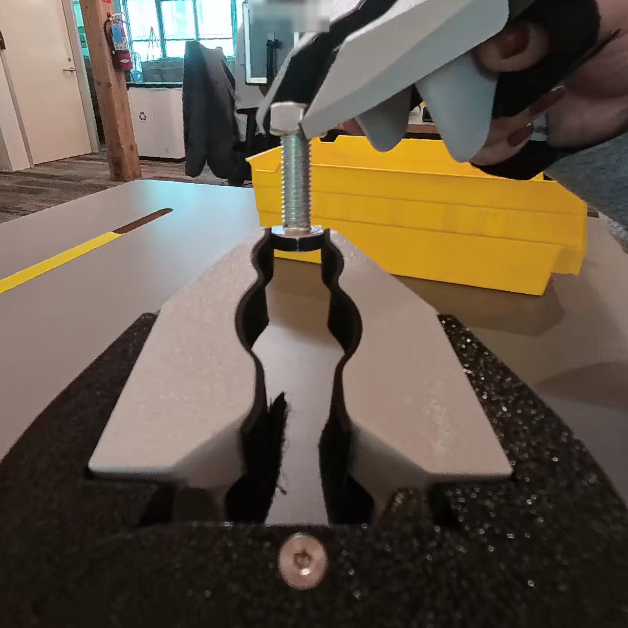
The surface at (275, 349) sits 11.6 in from the camera.
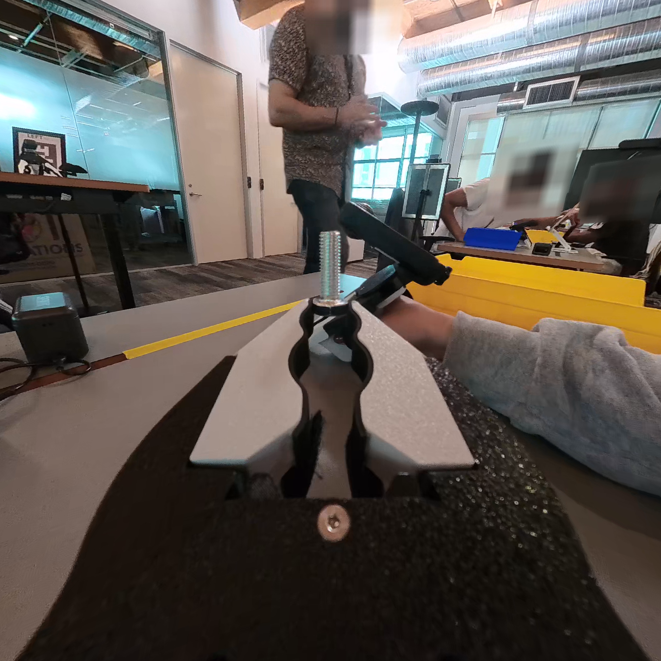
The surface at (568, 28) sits 121.3 in from the camera.
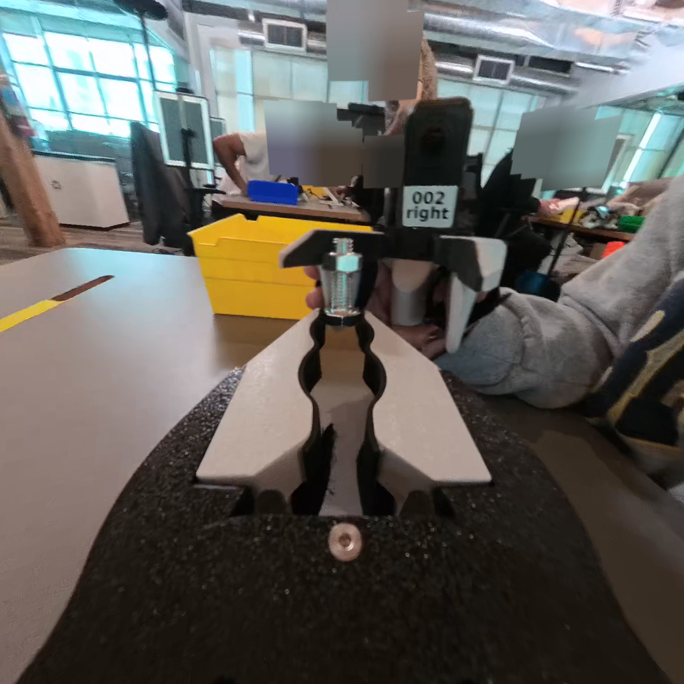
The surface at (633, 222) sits 79.5 in from the camera.
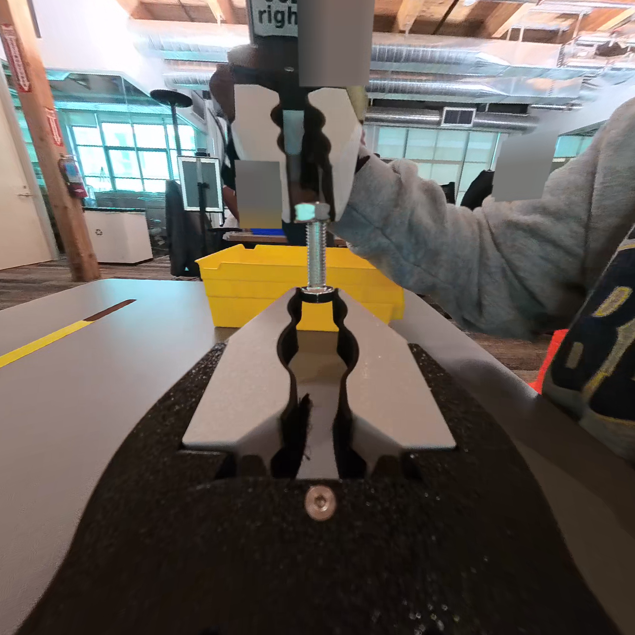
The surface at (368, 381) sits 3.1 in from the camera.
